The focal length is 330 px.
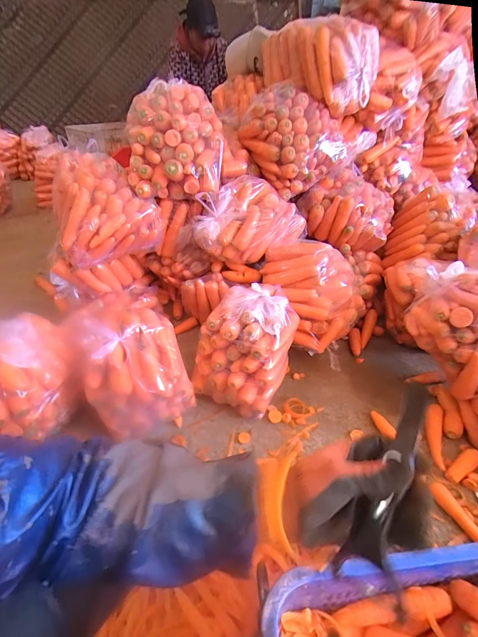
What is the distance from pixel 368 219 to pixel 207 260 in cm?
57.5

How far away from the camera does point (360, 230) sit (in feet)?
3.658

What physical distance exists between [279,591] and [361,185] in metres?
1.117

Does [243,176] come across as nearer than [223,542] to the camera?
No

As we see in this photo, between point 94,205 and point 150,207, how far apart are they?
16.0cm

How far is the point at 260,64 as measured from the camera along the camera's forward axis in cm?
105.1

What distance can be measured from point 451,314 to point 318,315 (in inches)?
13.24

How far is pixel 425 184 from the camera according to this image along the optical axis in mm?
1187

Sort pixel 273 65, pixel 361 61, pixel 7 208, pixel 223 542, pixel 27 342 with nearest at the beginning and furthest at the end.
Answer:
pixel 223 542 → pixel 27 342 → pixel 361 61 → pixel 273 65 → pixel 7 208

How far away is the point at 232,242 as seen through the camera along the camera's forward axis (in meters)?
1.006

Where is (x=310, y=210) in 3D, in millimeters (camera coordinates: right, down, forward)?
(246, -370, 1124)

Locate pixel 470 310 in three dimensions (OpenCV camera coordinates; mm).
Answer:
(522, -17, 744)

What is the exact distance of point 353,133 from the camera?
113.5 cm

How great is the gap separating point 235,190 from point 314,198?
29.4 centimetres

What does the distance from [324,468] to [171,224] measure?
3.228 ft

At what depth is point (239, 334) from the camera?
0.857m

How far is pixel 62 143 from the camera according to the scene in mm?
2240

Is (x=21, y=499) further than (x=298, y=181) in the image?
No

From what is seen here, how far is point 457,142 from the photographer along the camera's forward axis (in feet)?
4.499

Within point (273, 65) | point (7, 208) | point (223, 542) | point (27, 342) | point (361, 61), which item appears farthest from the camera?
point (7, 208)

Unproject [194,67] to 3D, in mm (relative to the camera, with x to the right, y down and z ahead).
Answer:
(-220, -1231, 1617)

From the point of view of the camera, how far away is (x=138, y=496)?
0.289m
